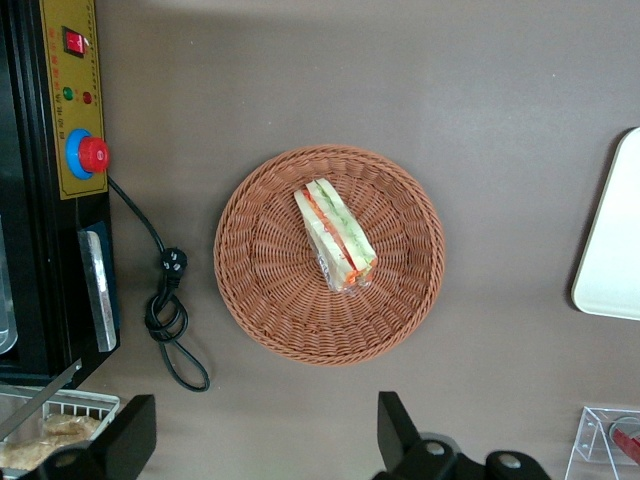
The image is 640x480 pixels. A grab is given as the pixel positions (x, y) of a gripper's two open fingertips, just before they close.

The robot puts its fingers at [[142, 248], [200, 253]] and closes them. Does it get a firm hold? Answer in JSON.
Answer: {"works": false, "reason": "slips"}

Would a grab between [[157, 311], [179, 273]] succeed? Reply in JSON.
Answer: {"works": false, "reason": "too_narrow"}

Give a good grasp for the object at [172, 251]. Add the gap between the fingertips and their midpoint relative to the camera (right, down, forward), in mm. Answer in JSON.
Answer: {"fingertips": [[149, 286], [188, 290]], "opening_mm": 57, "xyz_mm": [-219, 62, 552]}

